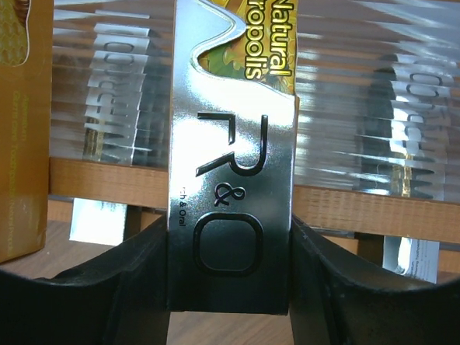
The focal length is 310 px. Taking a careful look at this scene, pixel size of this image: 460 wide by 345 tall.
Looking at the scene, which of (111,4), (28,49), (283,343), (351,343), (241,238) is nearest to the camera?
(351,343)

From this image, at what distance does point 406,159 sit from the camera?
0.787ft

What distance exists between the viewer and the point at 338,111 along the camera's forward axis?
24.3 centimetres

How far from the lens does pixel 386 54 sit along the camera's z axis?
9.38 inches

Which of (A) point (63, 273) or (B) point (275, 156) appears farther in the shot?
(B) point (275, 156)

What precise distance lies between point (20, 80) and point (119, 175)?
5.9 cm

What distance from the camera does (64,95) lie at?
0.850 ft

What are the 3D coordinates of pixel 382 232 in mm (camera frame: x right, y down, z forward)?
(76, 30, 150)

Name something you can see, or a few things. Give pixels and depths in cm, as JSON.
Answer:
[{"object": "shelf rail", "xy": [366, 210], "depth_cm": 15.0}, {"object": "silver toothpaste carton", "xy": [234, 128], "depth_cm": 11.3}, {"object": "gold-sided carton", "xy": [12, 128], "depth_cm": 12.8}]

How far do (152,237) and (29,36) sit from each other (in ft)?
0.356

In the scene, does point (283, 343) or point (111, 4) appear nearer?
point (111, 4)

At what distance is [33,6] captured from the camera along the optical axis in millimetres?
139

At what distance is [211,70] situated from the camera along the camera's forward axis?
11.5 cm

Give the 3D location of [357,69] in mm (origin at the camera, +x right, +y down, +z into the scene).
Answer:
(99, -81, 239)

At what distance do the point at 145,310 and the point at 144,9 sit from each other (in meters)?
0.237

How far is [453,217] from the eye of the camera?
0.486 ft

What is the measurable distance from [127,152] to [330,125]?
0.546 ft

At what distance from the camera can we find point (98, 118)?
0.833ft
